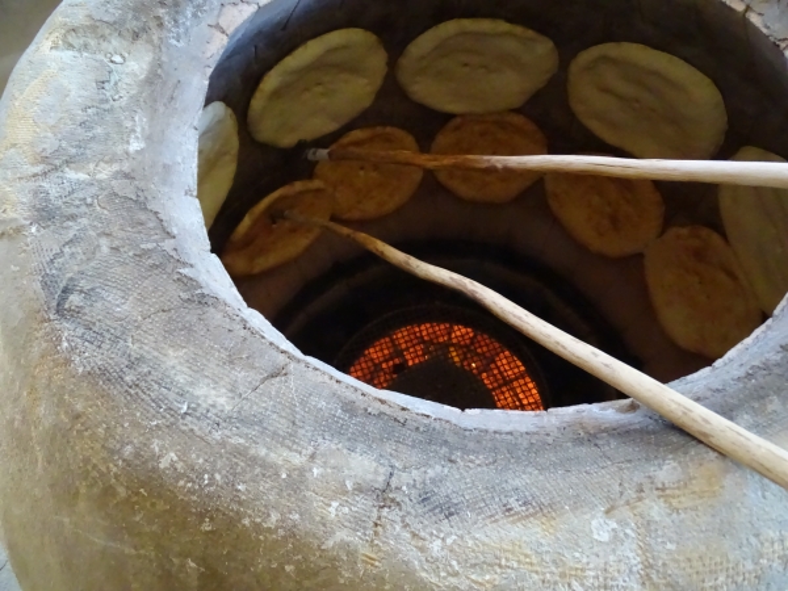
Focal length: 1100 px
Query: What is the distance between the camera and the mesh grate seen at (448, 351)? Tell me briefly.
Result: Approximately 1.93 m.
Query: Say which is more distant from the camera: the surface at (487, 355) or the surface at (595, 76). Tell me briefly.
Result: The surface at (487, 355), it's more distant.
Query: What distance separates the browned flatbread seen at (700, 290) from the camera? Tell me briefly.
Result: It's about 1.70 m away.
Query: Along the viewing direction, how far away is the round flatbread seen at (476, 66)? Tell me briefly.
Result: Approximately 1.66 m.
Query: I need the actual distance from the round flatbread seen at (476, 66) to the browned flatbread seen at (700, 290), not the on-screen one. Tell me briefly.
Result: Roughly 0.49 m.
Query: Give me the range from the camera to the surface at (1, 318). Tell me briefly.
Result: The camera is 1.16 m from the surface at (1, 318).
